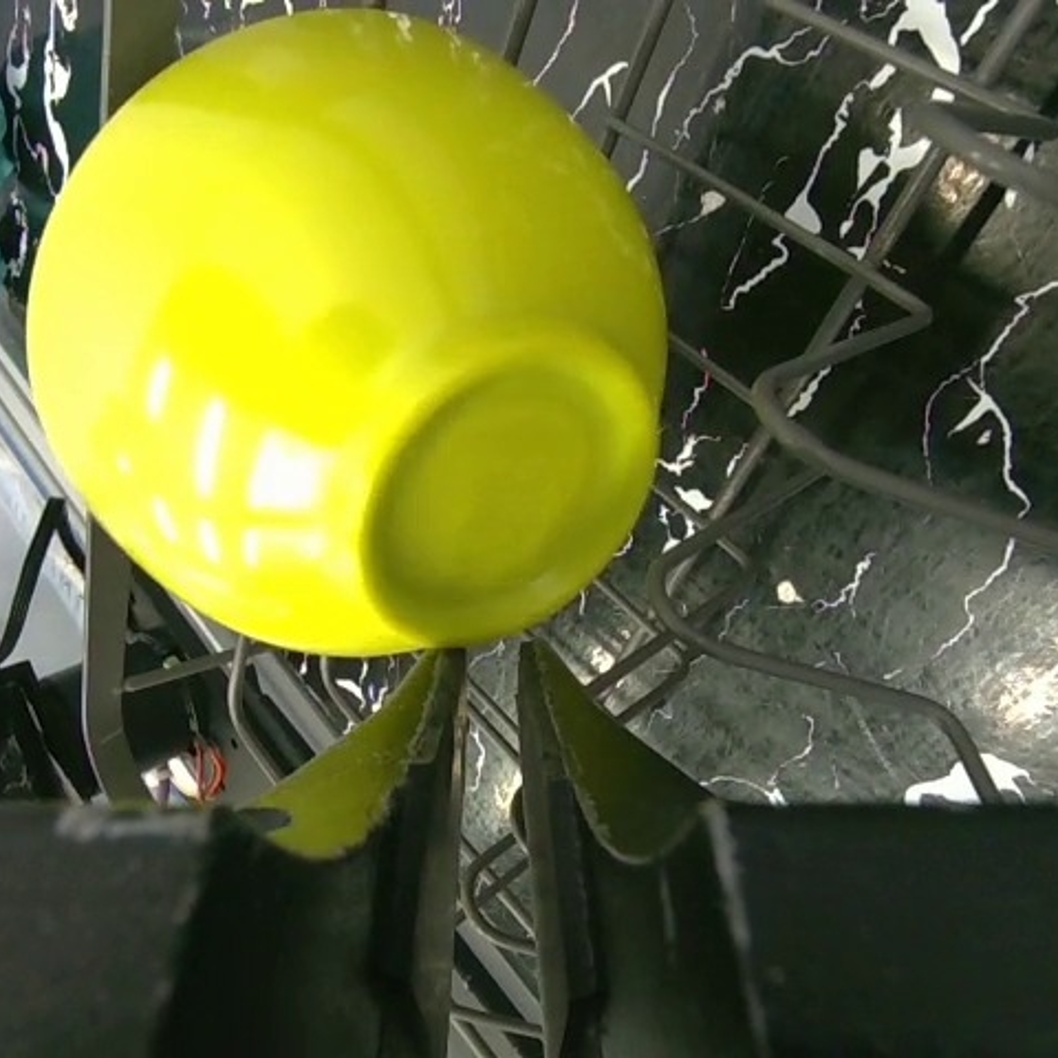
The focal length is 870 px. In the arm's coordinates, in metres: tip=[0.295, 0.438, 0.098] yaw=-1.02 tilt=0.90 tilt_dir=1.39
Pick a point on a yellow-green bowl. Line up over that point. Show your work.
Yellow-green bowl: at (347, 336)
Spot straight below the gripper: (724, 539)
Offset right in the image ≈ 0.011 m (measured parallel to the ground, though from here the point appears left of the landing spot)
Offset up in the image ≈ 0.056 m
Image right, in the arm's axes = (cos(yaw), sin(yaw)) = (cos(-1.02), sin(-1.02)) = (0.523, -0.852)
Image up, in the arm's axes = (-sin(yaw), cos(yaw)) = (0.852, 0.523)
Move = offset right · image right + offset up · image up = 0.011 · (0.523, -0.852) + 0.056 · (0.852, 0.523) = (0.053, 0.020) m
Target = tip + move = (0.295, 0.438) + (0.053, 0.020) = (0.348, 0.458) m
Length of the move = √(0.053² + 0.020²) = 0.057 m
Lined up before moving (within 0.02 m)? 0.057 ≥ 0.02, so no
